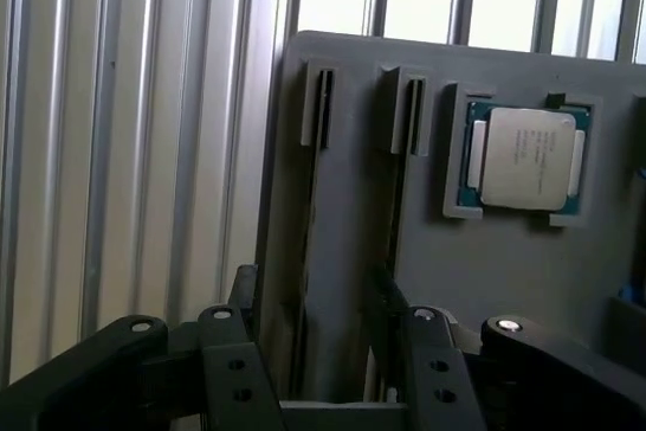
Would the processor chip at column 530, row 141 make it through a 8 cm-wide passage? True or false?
True.
